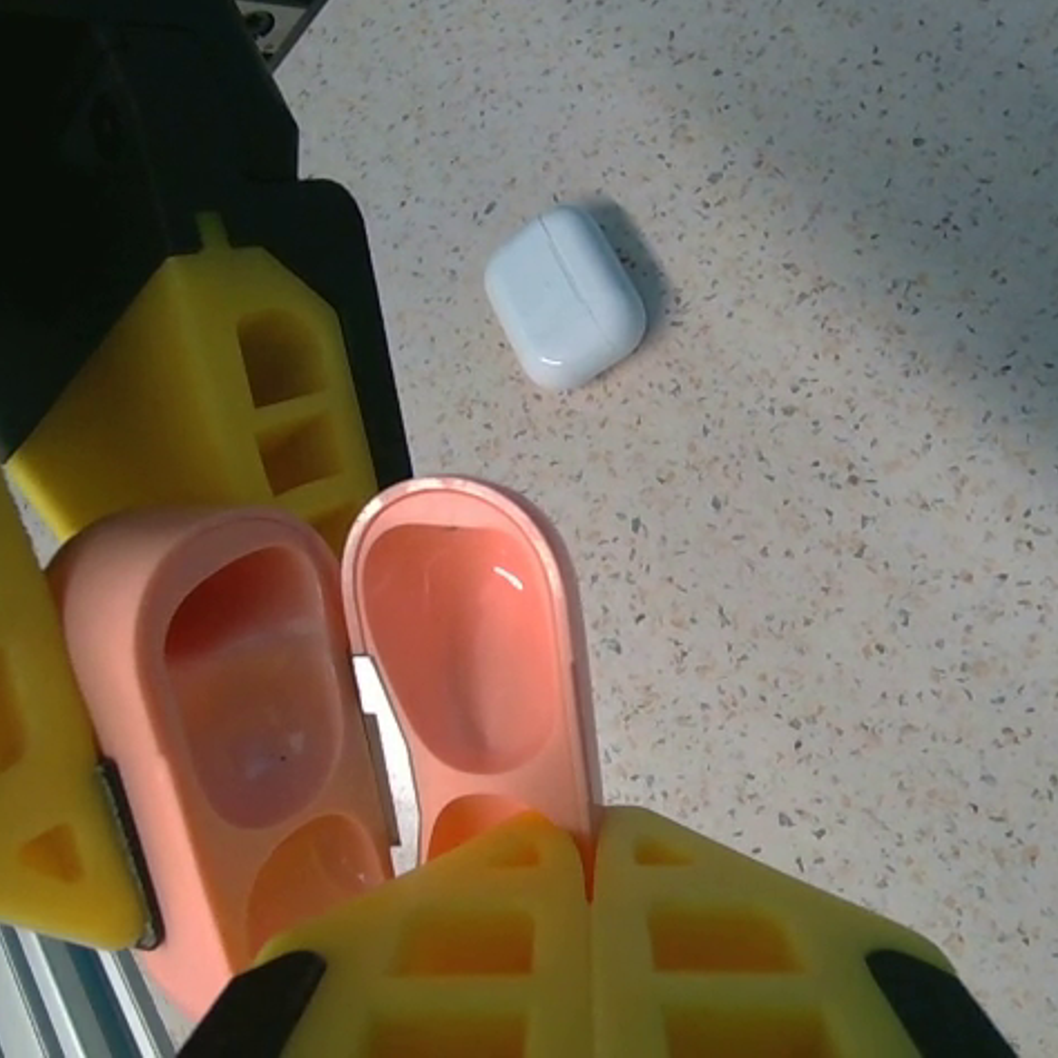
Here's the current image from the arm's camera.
<question>Which would the camera see as farther away: the open lid or the white charging case?
a: the open lid b: the white charging case</question>
<answer>b</answer>
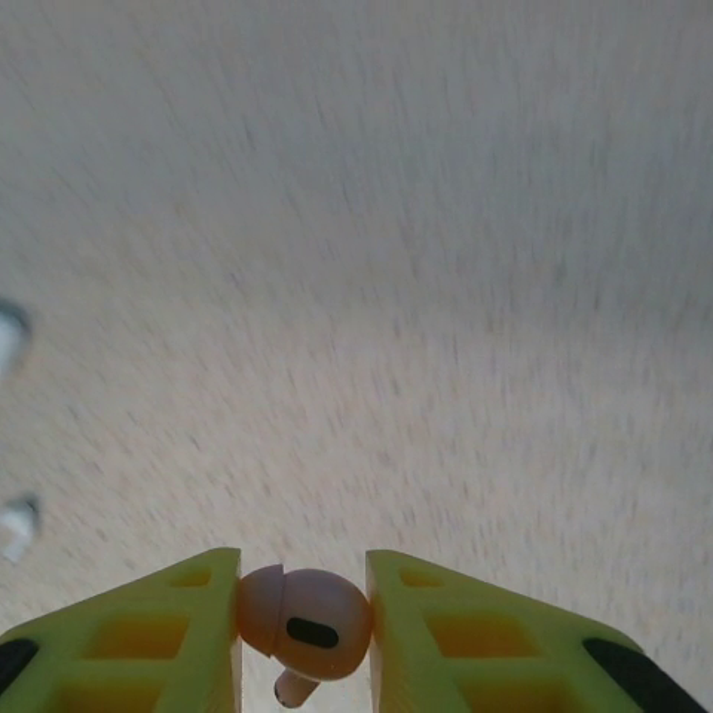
<question>Which would the camera see as farther away: the tabletop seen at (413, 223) or the pink earbud?
a: the tabletop b: the pink earbud</question>
<answer>a</answer>
